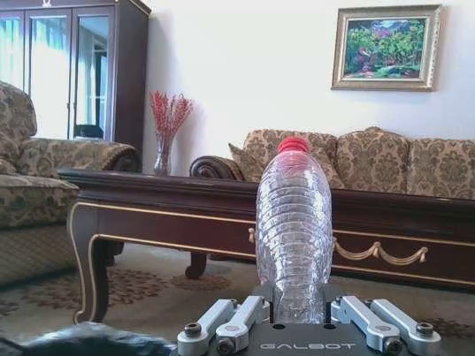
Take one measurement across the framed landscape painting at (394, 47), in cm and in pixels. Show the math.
Physical span ≈ 80.1 cm
Edges: (335, 46), (438, 48)
Span in the image = √((438 − 335)² + (48 − 46)²) = 103 px
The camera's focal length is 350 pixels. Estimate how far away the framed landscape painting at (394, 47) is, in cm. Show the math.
Depth = focal length × physical span ÷ span in the image = 350 × 80.1 ÷ 103 = 272.2 cm
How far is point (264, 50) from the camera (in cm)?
303.9
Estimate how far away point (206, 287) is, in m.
1.661
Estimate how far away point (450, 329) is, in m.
1.359
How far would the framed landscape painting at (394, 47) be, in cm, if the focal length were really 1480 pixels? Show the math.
Depth = focal length × physical span ÷ span in the image = 1480 × 80.1 ÷ 103 = 1151.0 cm
